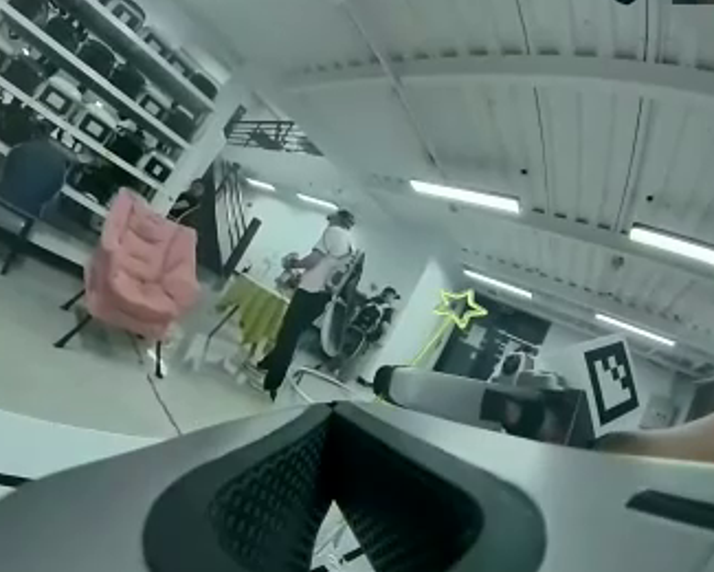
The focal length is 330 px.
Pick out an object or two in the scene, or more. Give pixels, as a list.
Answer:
- star [453,311]

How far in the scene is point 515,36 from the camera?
1.689m

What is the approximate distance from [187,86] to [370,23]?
158.6cm

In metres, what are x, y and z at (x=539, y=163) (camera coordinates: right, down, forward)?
(1.698, -1.083, 2.754)

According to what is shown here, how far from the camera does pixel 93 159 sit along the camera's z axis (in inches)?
82.97

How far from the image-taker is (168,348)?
87.31 inches

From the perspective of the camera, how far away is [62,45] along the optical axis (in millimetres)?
1501

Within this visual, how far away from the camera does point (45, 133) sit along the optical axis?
1701mm

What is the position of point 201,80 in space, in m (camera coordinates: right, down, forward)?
(-1.384, -1.832, 2.434)

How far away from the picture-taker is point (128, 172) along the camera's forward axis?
7.524ft

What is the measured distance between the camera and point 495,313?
16.637 ft

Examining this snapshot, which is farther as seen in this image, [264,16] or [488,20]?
[264,16]

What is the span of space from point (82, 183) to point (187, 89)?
1.177 meters

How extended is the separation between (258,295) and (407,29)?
253.6 centimetres

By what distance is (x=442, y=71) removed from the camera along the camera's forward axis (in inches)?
83.52

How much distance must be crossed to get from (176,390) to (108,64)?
8.007 feet

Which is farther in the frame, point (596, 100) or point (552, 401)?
point (596, 100)

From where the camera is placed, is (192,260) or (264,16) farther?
(264,16)
